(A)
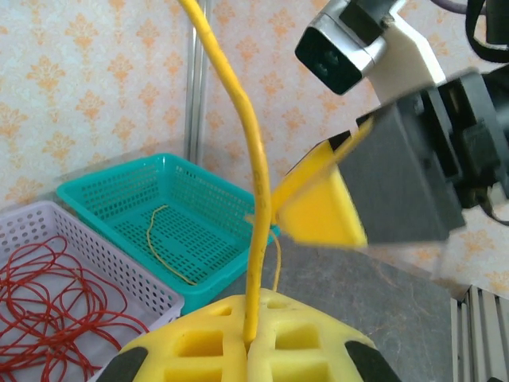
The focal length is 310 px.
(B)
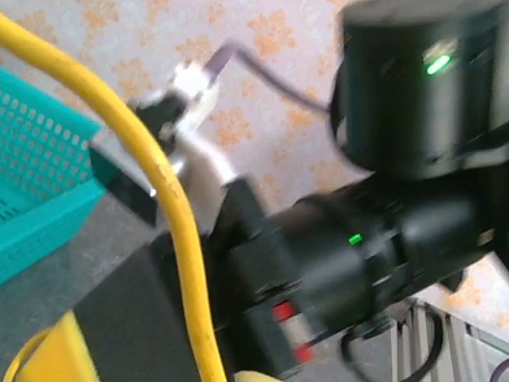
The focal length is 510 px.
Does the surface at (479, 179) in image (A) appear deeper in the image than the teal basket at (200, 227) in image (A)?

no

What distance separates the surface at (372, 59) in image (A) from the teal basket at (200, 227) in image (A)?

556 mm

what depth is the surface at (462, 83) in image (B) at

179 mm

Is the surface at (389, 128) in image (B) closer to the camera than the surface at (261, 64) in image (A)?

yes

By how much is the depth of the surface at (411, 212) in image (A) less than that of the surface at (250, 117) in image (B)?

515 mm

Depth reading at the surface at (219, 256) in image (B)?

178 mm

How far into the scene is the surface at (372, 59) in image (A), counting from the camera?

160 mm

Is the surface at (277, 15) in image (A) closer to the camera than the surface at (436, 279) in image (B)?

no

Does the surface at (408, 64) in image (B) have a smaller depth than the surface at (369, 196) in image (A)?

no

